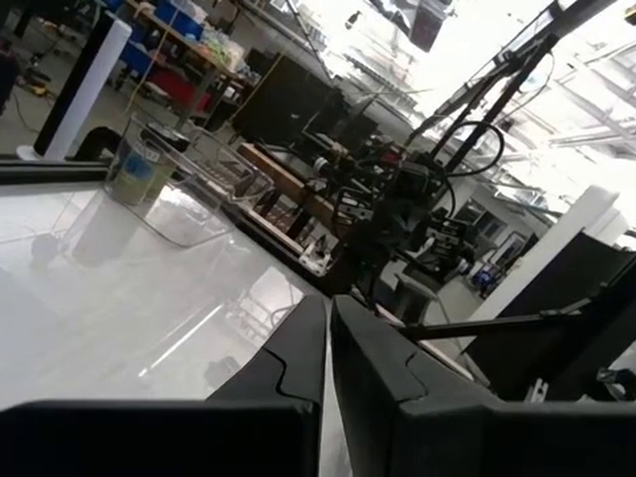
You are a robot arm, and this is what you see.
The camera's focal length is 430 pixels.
How far off is point (290, 113) from whoever took this picture?
a) 14.2 ft b) 25.5 ft c) 45.8 ft d) 82.1 ft
a)
what depth is point (334, 37) at
a) 7.5 ft b) 14.6 ft c) 28.4 ft
b)
Say the depth of point (333, 65).
a) 14.8 ft b) 10.4 ft
a)
Is point (171, 109) more distant from the camera than 30 ft?
a) No b) Yes
a)
Can you tell how far point (366, 73) is from the camera?
a) 14.6 ft b) 10.3 ft
a)
Tell me the distance between point (333, 65) and point (334, 37).
a) 1.7 ft b) 0.9 ft c) 0.5 ft
b)
